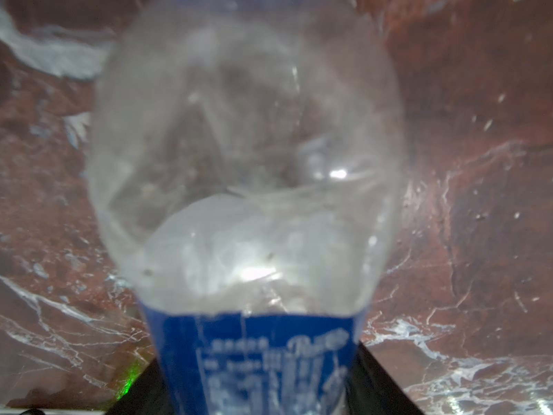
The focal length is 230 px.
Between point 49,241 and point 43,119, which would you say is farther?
point 49,241

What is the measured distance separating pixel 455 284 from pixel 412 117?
0.083 meters

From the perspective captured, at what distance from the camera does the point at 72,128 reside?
75mm

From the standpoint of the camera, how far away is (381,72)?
7.1 centimetres

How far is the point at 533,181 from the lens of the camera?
9.0cm

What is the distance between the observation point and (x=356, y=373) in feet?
0.242

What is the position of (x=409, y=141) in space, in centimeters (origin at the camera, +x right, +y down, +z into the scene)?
(4.4, -2.1, 8.1)

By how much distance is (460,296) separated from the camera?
0.119 m

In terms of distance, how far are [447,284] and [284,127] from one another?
0.344 feet

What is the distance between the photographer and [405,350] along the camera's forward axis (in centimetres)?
14.1

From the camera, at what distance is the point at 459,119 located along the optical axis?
7.8cm

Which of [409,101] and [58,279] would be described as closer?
[409,101]

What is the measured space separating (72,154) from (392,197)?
0.119 meters

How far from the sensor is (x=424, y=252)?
105mm

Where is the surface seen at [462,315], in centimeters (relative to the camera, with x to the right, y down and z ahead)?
(9.6, 5.2, 12.6)

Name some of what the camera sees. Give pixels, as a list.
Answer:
- clear blue-capped bottle (249,180)

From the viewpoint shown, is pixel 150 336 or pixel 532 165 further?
pixel 150 336

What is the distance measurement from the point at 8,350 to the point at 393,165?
0.779ft
